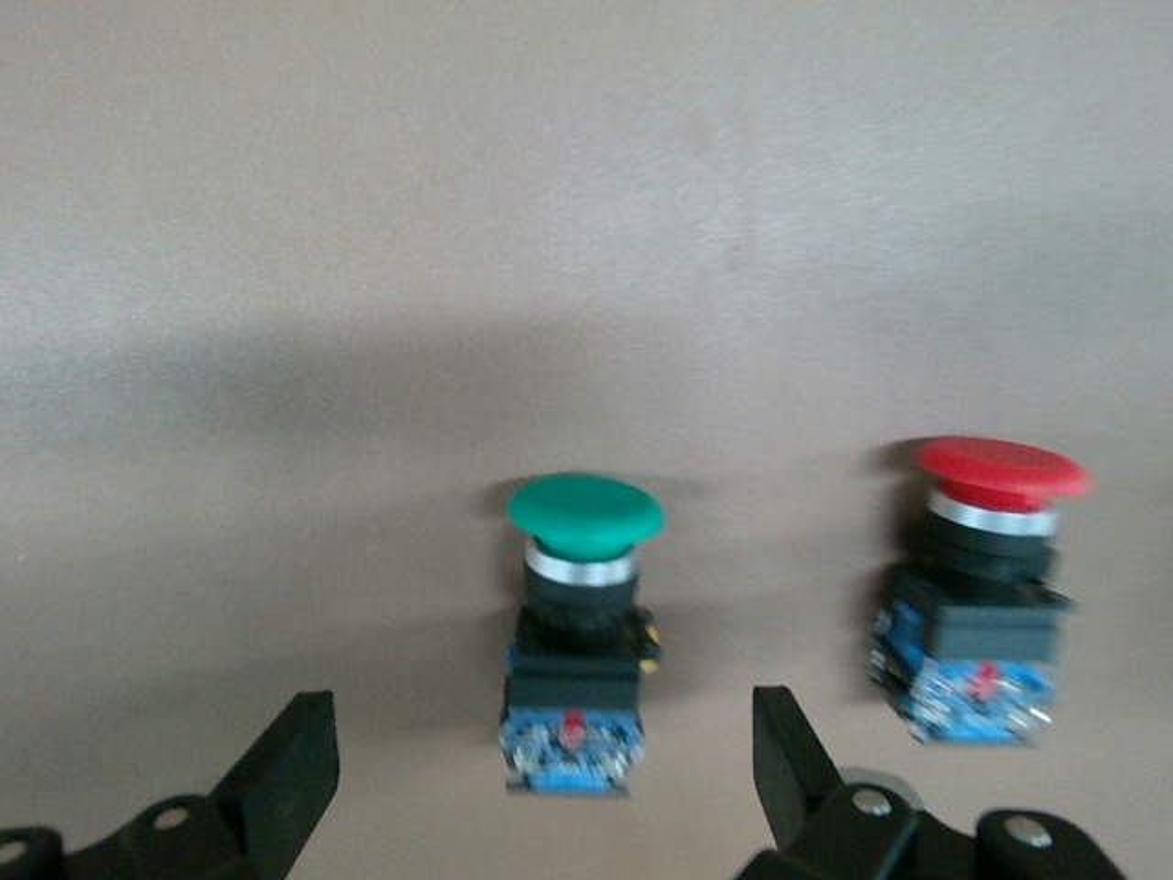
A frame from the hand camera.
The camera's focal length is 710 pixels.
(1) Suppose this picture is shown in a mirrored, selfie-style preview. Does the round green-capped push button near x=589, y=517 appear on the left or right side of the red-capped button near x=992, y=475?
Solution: right
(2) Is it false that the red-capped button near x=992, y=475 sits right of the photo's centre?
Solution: no
